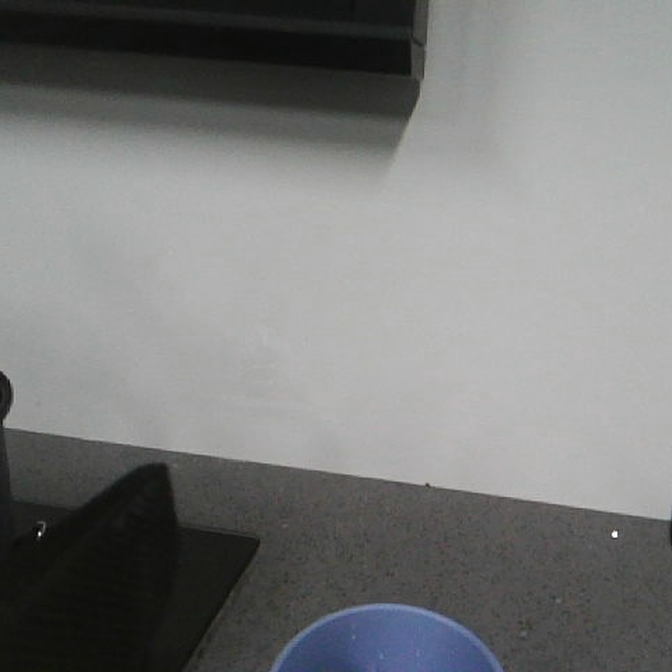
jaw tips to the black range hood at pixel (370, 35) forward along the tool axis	33.4 cm
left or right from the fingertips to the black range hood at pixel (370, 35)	Left
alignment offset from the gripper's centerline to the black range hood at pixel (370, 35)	Left 3.0 cm and up 8.6 cm
